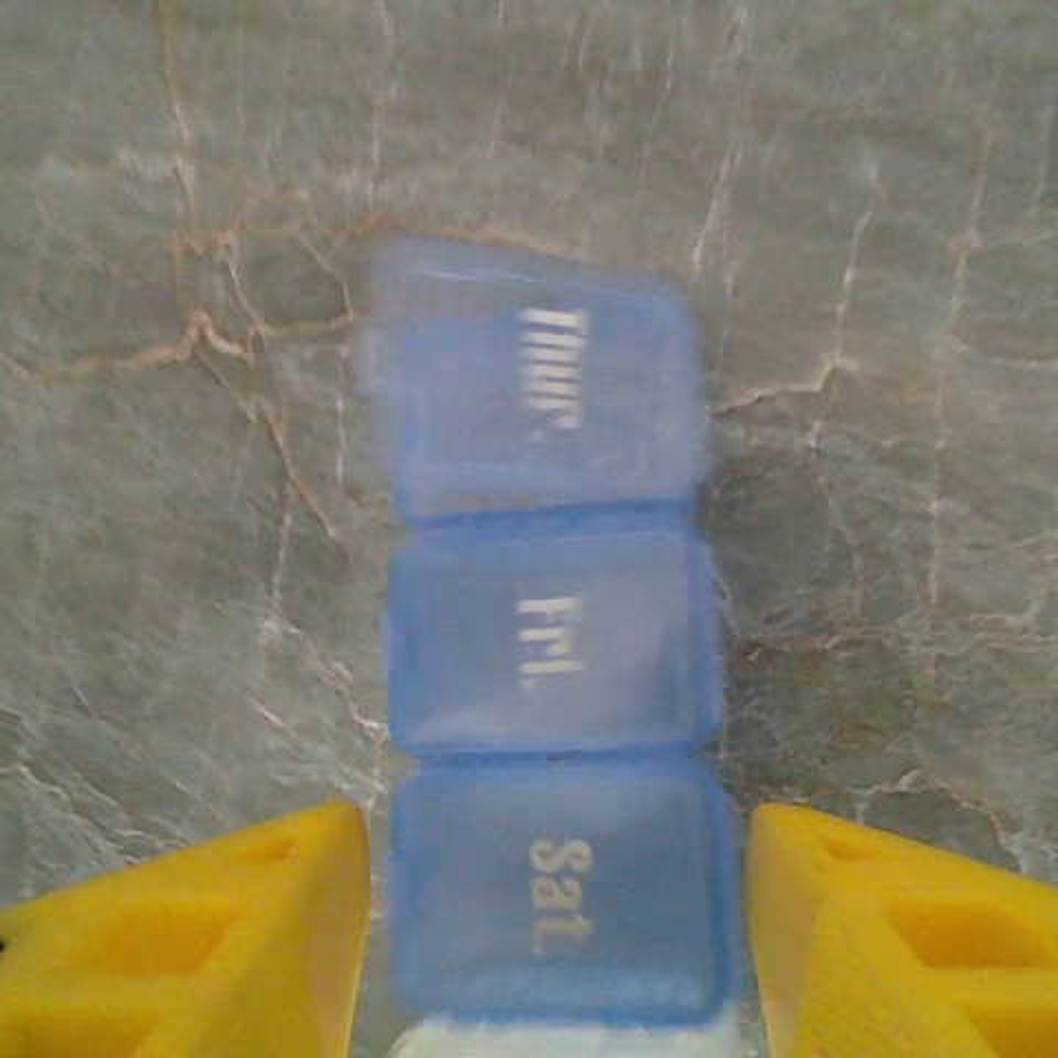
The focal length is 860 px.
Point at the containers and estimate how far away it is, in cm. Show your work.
Pixel: (547, 728)
Edge pixels: (387, 640), (715, 622)
Size in pixels = √((715 - 387)² + (640 - 622)²) = 328 px
Actual size ≈ 4.0 cm
Depth = focal length · actual size / size in pixels = 860 · 4.0 / 328 = 10.5 cm
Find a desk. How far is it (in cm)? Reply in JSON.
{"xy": [988, 329], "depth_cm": 11.7}
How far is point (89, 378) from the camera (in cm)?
15.7
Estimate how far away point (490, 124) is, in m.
0.14
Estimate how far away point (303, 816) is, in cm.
8.5
